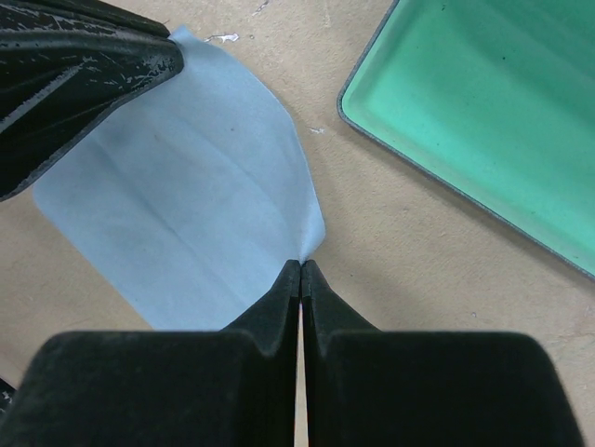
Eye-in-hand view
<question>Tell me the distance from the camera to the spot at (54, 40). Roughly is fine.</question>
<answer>9 cm</answer>
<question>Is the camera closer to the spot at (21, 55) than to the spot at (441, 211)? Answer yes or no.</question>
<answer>Yes</answer>
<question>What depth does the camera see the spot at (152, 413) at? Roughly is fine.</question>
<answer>3 cm</answer>
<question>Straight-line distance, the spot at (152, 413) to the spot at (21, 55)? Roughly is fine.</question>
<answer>10 cm</answer>
